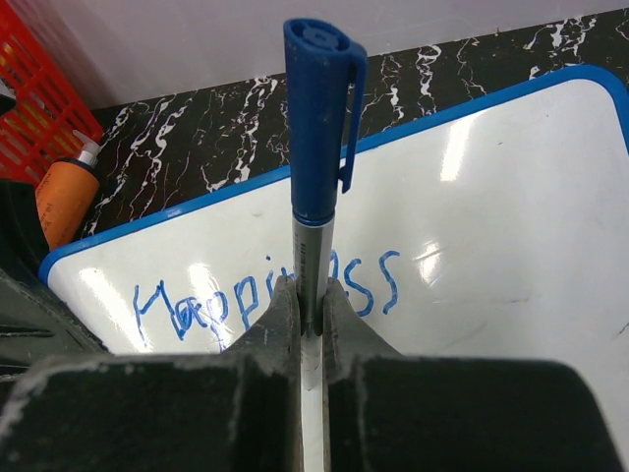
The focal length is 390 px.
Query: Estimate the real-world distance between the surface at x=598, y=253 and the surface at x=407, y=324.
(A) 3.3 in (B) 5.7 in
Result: A
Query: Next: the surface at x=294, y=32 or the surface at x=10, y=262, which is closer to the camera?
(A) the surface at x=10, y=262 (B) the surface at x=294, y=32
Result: B
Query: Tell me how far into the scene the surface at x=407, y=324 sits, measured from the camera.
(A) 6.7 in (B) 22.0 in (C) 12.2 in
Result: A
